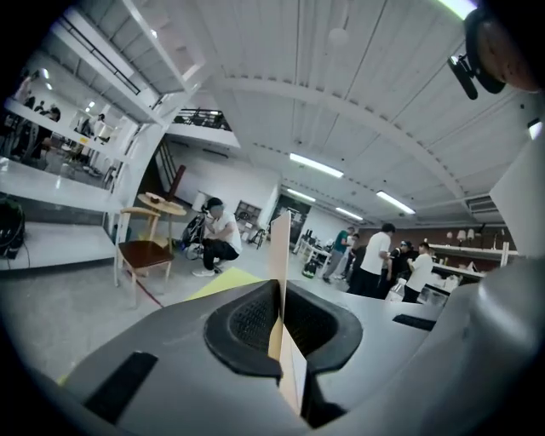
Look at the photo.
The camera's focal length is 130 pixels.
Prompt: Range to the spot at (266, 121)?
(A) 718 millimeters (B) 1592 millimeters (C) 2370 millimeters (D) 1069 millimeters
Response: C

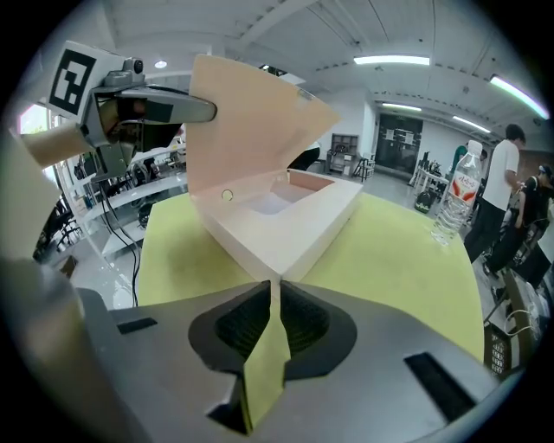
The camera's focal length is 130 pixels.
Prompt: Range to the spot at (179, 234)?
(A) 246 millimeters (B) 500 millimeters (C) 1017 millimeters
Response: A

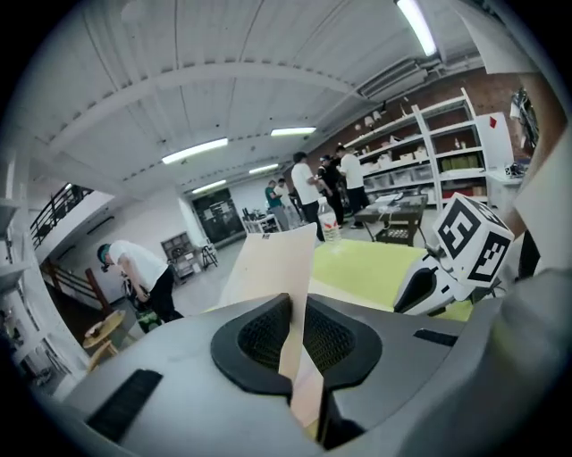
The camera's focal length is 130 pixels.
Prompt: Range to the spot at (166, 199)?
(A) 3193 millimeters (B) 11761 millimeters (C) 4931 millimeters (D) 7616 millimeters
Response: A

